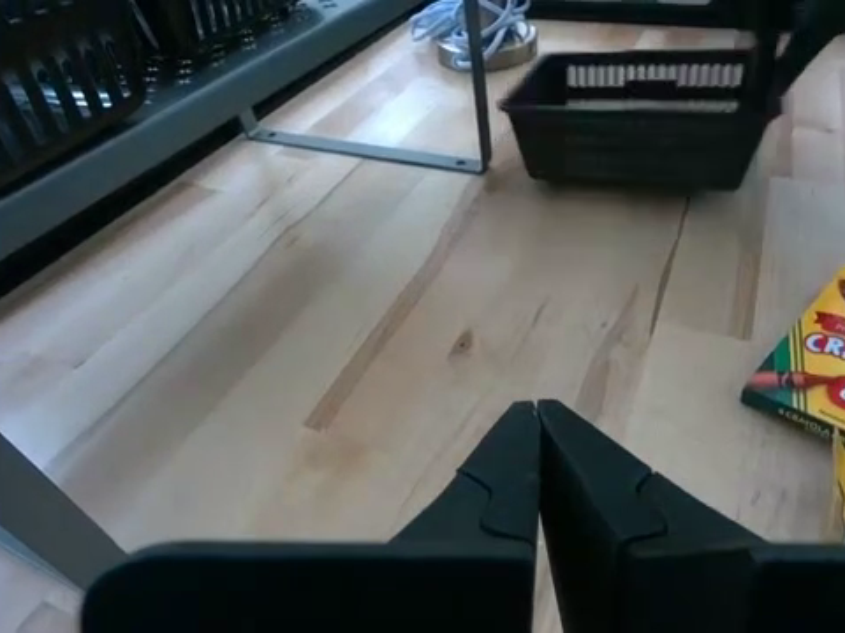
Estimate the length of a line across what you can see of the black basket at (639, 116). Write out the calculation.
True size ~ 14.2 cm
Edge pixels: (513, 123), (768, 119)
Apparent size = sqrt((768 - 513)**2 + (123 - 119)**2) = 255 px
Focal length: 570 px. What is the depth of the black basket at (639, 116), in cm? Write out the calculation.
Depth = focal length * true size / apparent size = 570 * 14.2 / 255 = 31.7 cm
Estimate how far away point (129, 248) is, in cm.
36.8
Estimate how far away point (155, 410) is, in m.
0.267
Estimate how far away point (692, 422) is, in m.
0.236
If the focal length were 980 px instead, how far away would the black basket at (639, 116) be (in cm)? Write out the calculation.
Depth = focal length * true size / apparent size = 980 * 14.2 / 255 = 54.6 cm
